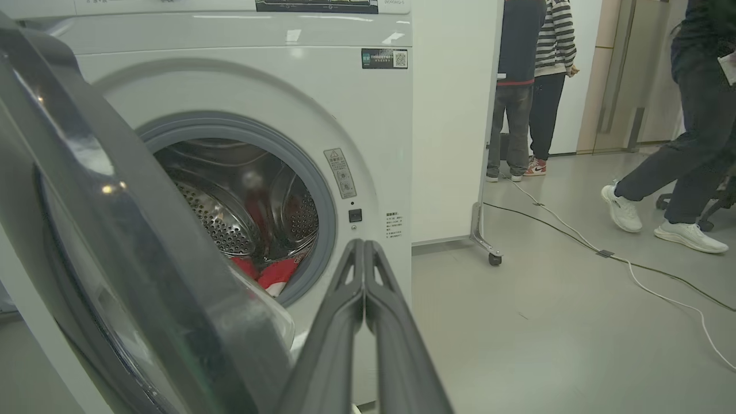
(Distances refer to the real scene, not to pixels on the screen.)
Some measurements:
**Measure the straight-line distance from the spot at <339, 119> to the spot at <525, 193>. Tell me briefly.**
~209.8 cm

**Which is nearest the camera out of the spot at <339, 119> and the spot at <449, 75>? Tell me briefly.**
The spot at <339, 119>, I think.

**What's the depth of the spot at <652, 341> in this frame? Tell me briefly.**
75.6 cm from the camera.

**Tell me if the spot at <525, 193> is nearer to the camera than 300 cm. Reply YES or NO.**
YES

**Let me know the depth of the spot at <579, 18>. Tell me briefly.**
269.2 cm.

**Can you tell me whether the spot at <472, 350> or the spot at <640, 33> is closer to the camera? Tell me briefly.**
The spot at <472, 350>, it seems.

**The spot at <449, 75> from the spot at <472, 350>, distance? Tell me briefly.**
Straight line: 89.3 cm.

